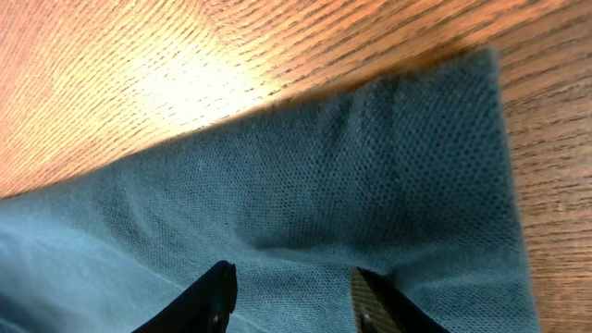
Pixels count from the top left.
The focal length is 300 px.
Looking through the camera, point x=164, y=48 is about 103 millimeters away.
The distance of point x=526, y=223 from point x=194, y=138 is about 107 millimeters.
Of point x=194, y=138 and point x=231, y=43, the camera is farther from point x=194, y=138.
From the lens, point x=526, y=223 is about 77 millimeters away.
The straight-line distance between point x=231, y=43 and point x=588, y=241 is 109 millimeters.
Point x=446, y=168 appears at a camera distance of 74 millimeters.
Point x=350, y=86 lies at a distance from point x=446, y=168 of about 33 millimeters.
